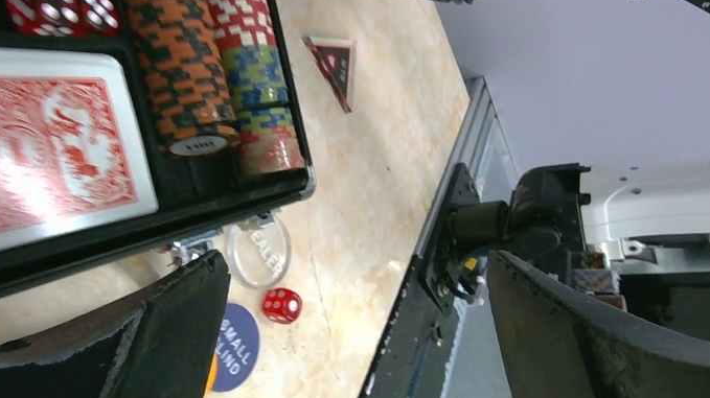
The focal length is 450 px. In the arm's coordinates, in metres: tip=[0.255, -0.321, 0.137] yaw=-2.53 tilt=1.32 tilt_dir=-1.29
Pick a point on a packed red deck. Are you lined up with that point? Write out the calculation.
Packed red deck: pixel (10, 151)
Going straight down, the gripper lands at: (152, 287)
Offset right in the picture ~ -0.078 m
Offset up in the picture ~ 0.037 m
Picture right, in the arm's axes = (cos(yaw), sin(yaw)) = (cos(-2.53), sin(-2.53)) = (-0.819, -0.574)
Picture up, in the arm's axes = (-sin(yaw), cos(yaw)) = (0.574, -0.819)
Move = offset right * picture right + offset up * picture up = -0.078 * (-0.819, -0.574) + 0.037 * (0.574, -0.819) = (0.085, 0.014) m
Target = tip + move = (0.255, -0.321) + (0.085, 0.014) = (0.340, -0.307) m
Distance to move = sqrt(0.085**2 + 0.014**2) = 0.086 m
Lined up (within 0.02 m)? 0.086 >= 0.02, so no
